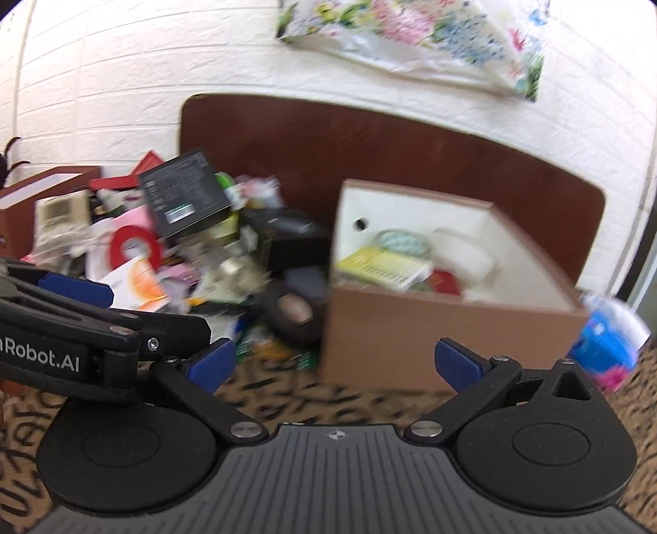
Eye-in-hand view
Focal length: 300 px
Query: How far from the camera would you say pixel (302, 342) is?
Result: Approx. 0.286 m
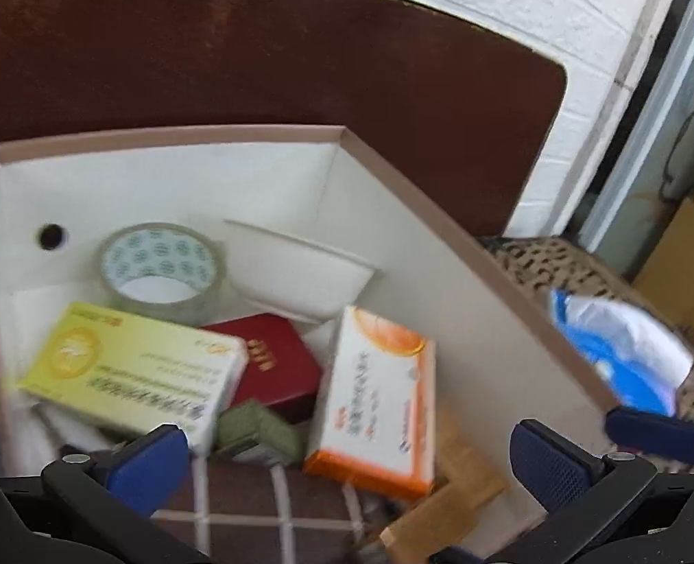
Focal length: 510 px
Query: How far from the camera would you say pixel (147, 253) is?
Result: Approx. 0.352 m
